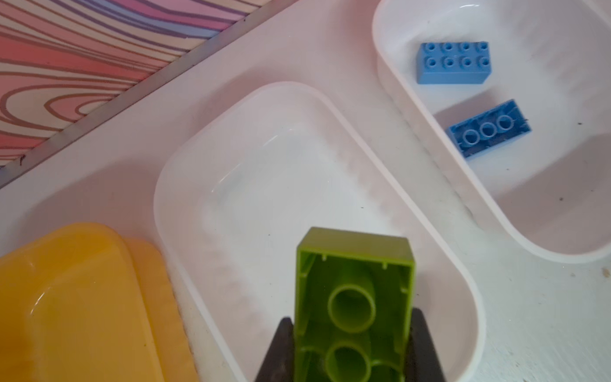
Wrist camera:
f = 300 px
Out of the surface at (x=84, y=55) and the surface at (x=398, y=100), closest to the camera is the surface at (x=398, y=100).
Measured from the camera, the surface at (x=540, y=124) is 0.27 m away.
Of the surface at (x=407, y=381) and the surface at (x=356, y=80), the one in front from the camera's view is the surface at (x=407, y=381).
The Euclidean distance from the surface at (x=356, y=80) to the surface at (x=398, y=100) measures 0.06 m.
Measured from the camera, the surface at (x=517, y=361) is 0.24 m away.
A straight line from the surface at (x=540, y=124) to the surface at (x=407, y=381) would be 0.30 m long.
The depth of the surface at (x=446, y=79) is 0.28 m.
